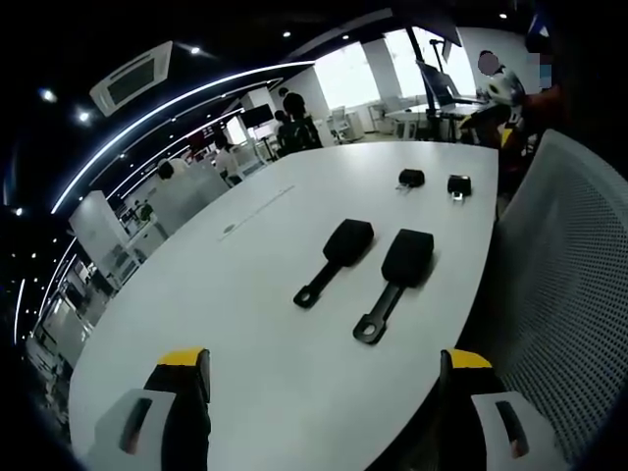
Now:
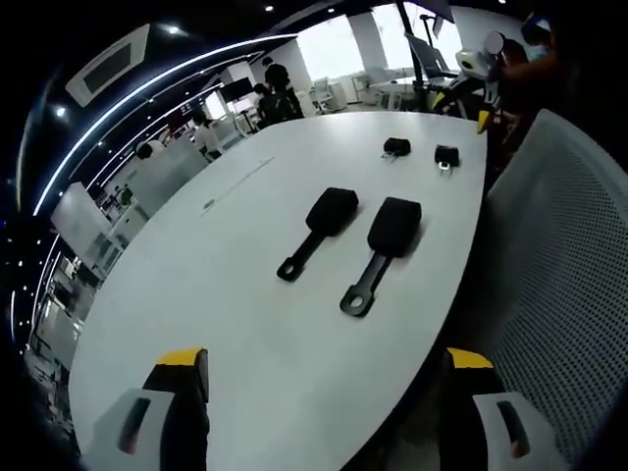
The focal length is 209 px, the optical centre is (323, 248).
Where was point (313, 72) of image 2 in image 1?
[330, 101]
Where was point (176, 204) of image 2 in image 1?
[195, 226]
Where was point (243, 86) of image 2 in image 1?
[263, 113]
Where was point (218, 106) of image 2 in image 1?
[239, 131]
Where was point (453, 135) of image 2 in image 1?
[466, 164]
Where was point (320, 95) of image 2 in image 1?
[338, 124]
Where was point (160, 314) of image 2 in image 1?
[174, 330]
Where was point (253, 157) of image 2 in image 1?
[273, 185]
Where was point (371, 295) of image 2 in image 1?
[383, 324]
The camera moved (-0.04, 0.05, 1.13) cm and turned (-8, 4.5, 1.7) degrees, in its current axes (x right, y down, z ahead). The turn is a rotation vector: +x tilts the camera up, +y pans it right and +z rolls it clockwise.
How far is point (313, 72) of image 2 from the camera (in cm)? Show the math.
In image 1: (330, 101)
Lens distortion: too large to triangulate
Estimated depth ~ 340.3 cm
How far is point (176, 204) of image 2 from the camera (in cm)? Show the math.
In image 1: (195, 226)
Lens distortion: too large to triangulate
Estimated depth ~ 62.7 cm
